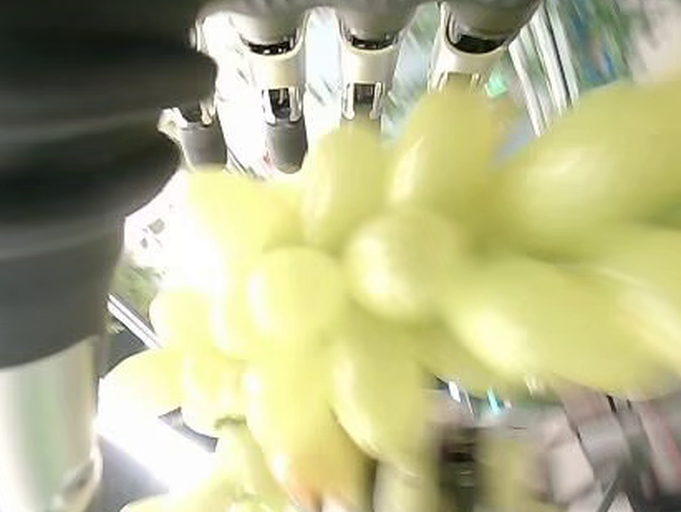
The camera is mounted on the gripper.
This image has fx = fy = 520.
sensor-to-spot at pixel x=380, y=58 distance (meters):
0.140
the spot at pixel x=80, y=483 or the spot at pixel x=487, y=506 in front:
spot at pixel x=80, y=483
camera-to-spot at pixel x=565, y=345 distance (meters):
0.080
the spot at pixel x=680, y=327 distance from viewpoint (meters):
0.077
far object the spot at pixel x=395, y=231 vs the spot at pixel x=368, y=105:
spot at pixel x=368, y=105
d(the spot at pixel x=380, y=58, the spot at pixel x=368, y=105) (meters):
0.021
